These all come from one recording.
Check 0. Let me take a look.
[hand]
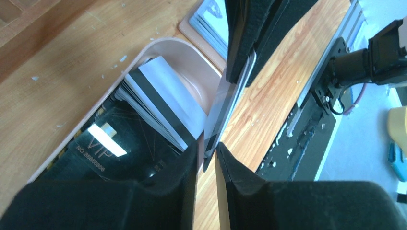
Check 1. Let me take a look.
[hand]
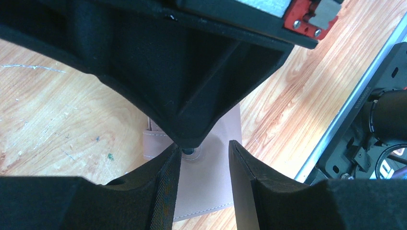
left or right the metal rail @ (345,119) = Right.
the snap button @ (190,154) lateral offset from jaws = 1.4cm left.
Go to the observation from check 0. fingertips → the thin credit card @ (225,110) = 3.8cm.
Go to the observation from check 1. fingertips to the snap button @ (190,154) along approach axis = 0.6cm.
